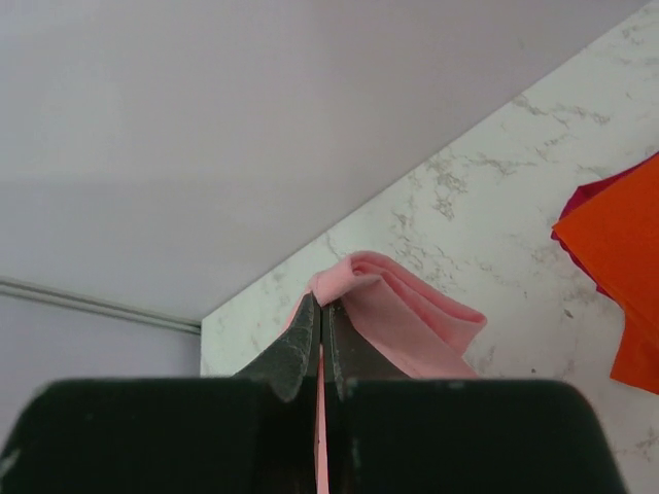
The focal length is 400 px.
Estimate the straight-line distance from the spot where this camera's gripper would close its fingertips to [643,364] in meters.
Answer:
0.424

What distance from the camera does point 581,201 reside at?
493 millimetres

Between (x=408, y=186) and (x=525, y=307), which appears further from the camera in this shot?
(x=408, y=186)

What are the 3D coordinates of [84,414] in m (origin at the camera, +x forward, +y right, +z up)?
(0.032, -0.020, -0.013)

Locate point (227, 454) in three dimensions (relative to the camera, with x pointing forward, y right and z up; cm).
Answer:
(3.0, -0.8, -1.6)

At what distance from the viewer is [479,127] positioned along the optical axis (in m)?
0.661

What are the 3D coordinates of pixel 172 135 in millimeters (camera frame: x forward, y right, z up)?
(597, -231, 168)

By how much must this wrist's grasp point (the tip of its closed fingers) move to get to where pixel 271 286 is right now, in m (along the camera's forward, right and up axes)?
(0.767, -0.126, -0.067)

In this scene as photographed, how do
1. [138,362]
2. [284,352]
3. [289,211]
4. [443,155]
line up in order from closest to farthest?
[284,352], [443,155], [289,211], [138,362]

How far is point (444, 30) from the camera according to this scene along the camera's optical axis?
0.525m

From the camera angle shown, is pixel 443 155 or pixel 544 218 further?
pixel 443 155

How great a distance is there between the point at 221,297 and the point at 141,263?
22.8cm

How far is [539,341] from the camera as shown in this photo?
49.2 centimetres

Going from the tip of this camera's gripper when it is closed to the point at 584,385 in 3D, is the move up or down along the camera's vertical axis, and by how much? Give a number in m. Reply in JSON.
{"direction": "down", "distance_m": 0.133}

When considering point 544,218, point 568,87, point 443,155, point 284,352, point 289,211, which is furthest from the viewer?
point 289,211

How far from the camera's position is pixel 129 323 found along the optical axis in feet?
3.260

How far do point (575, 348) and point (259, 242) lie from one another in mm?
592

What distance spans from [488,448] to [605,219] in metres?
0.502

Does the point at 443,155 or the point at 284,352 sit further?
the point at 443,155

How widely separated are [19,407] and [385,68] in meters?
0.891

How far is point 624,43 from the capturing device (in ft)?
1.772

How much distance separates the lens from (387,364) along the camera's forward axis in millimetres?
85

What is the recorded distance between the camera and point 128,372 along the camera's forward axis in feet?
3.072

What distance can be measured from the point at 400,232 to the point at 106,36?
1.657 feet

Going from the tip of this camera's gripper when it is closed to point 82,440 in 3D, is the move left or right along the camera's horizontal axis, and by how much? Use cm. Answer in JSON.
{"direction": "left", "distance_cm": 1.7}

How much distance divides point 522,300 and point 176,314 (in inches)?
33.22

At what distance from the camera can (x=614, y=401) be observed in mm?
423
